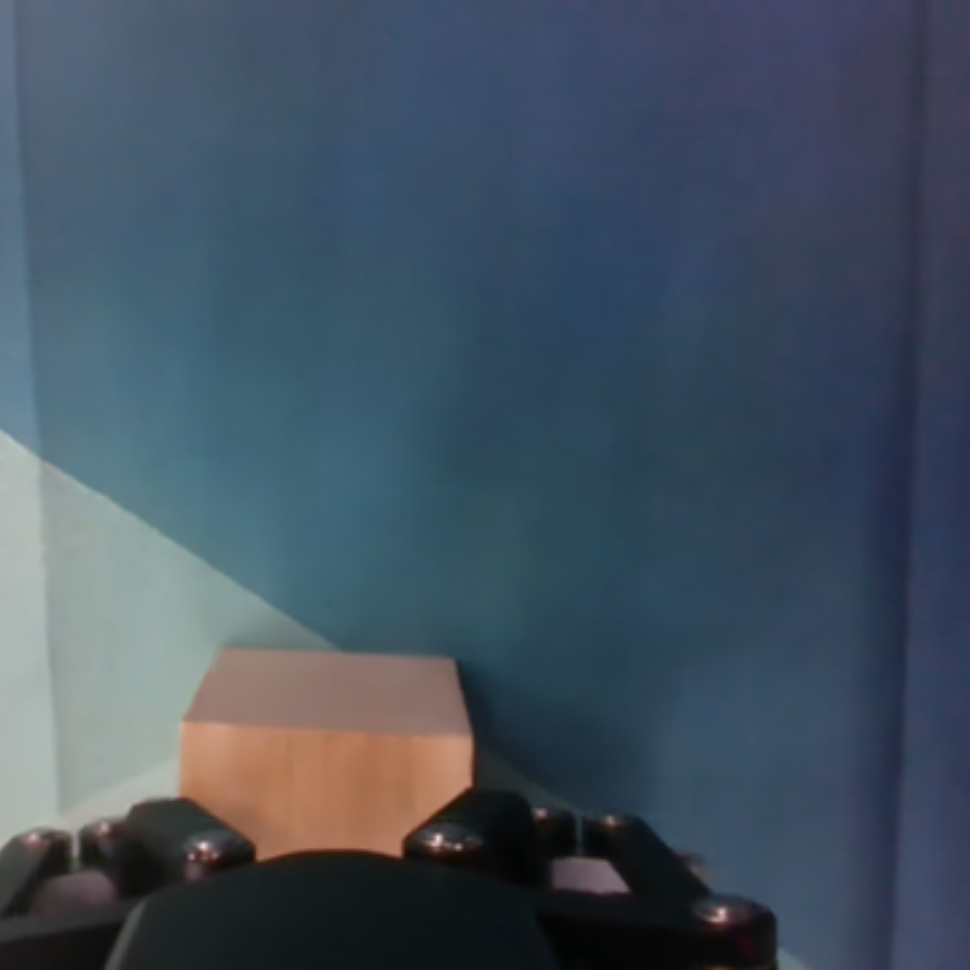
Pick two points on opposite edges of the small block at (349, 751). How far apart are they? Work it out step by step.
Physical size ≈ 5.0 cm
Edge pixels: (181, 751), (475, 751)
Size in the image = 475 − 181 = 294 px
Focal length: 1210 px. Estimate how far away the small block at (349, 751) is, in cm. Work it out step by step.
Depth = focal length × physical size / size in the image = 1210 × 5.0 / 294 = 20.6 cm
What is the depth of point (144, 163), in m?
0.281
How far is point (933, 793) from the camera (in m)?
0.292
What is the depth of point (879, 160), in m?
0.276
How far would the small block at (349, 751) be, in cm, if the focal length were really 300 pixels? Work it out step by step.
Depth = focal length × physical size / size in the image = 300 × 5.0 / 294 = 5.1 cm
